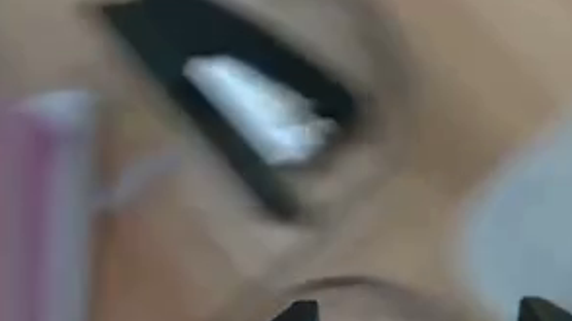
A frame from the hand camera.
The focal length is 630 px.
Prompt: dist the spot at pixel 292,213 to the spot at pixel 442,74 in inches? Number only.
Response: 3.3

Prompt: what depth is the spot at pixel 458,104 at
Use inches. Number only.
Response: 9.9

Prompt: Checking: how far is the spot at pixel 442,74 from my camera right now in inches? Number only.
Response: 10.1

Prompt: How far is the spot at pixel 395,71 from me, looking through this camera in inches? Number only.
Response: 10.4

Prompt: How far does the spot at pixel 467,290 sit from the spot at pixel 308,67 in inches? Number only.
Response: 4.2

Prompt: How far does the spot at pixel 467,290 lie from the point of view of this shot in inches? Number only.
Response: 9.3

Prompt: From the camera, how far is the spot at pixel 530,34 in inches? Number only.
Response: 9.7

